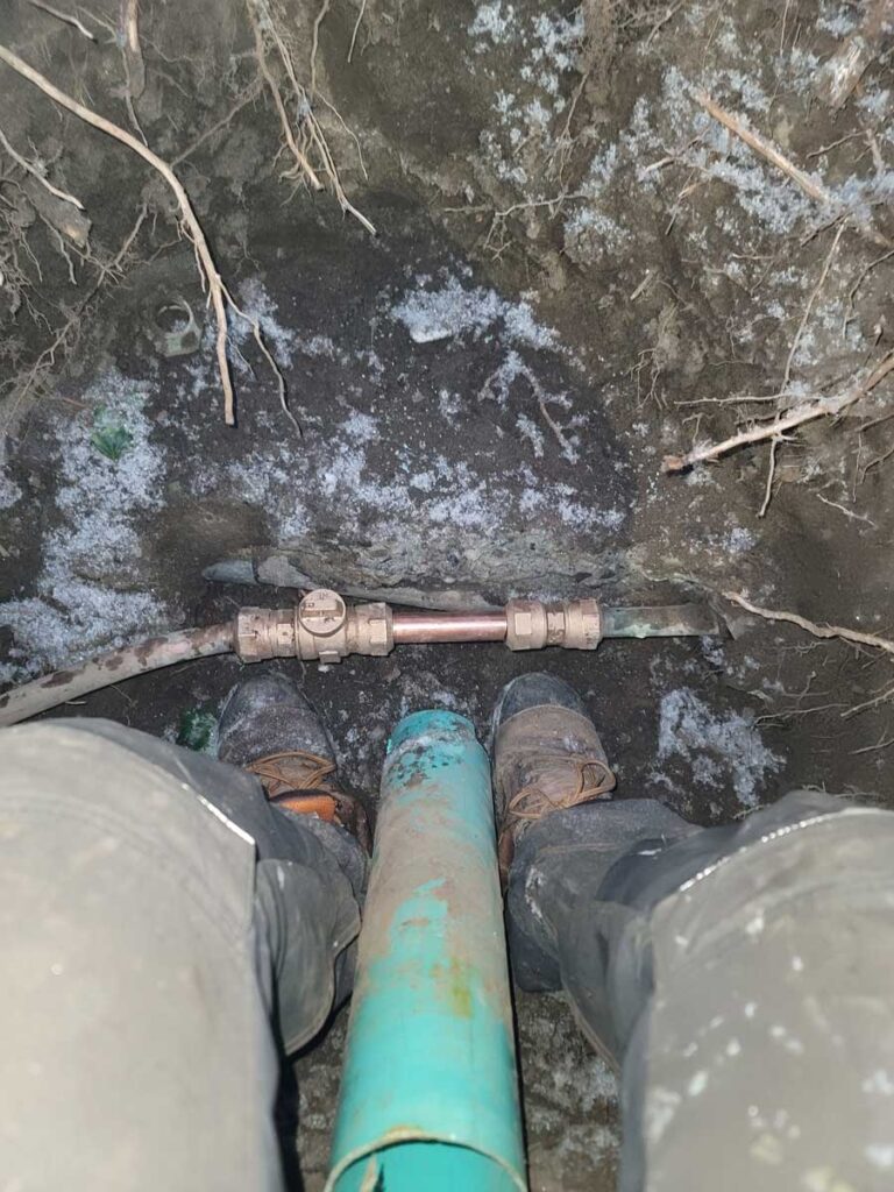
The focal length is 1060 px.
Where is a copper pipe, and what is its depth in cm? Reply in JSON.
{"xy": [448, 628], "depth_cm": 104.2}
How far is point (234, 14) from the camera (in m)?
0.922
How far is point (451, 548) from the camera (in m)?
1.085
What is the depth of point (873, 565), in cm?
100.1
